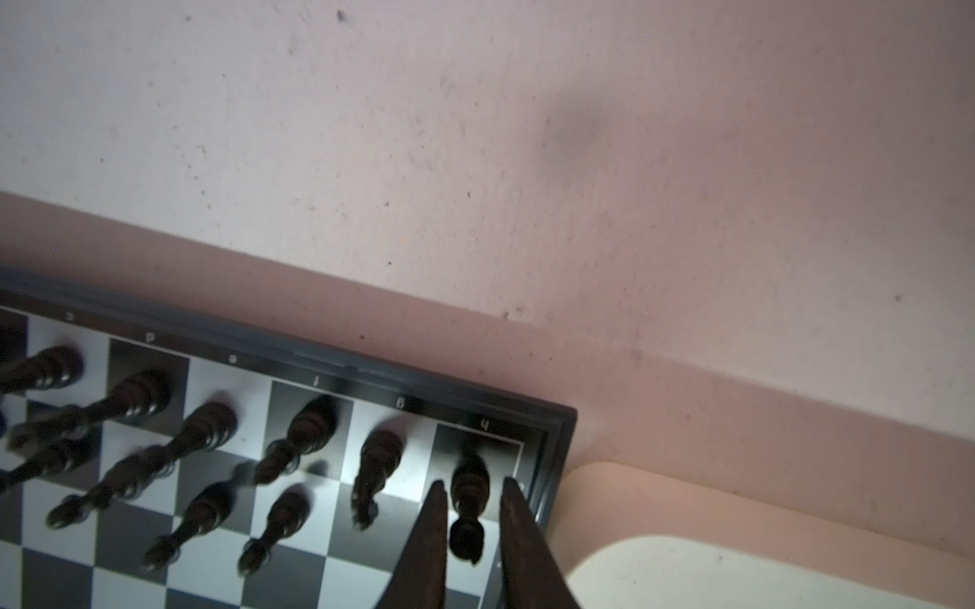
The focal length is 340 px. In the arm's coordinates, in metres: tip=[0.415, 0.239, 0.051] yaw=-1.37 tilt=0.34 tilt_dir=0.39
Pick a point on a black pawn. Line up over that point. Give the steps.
Black pawn: pixel (289, 510)
Spot straight below the gripper: (468, 476)
Gap right in the image ≈ -0.058 m
Gap up in the image ≈ -0.014 m
Image right, in the arm's axes = (cos(yaw), sin(yaw)) = (cos(-1.37), sin(-1.37)) = (0.199, -0.980)
Image up, in the arm's axes = (-sin(yaw), cos(yaw)) = (0.980, 0.199)
Move = gap right * image right + gap up * image up = -0.058 * (0.199, -0.980) + (-0.014) * (0.980, 0.199) = (-0.025, 0.054) m
Target = tip + move = (0.415, 0.239) + (-0.025, 0.054) = (0.390, 0.293) m
Distance to move = sqrt((-0.025)^2 + 0.054^2) = 0.060 m
Lined up to begin with (within 0.02 m)? 0.060 >= 0.02, so no
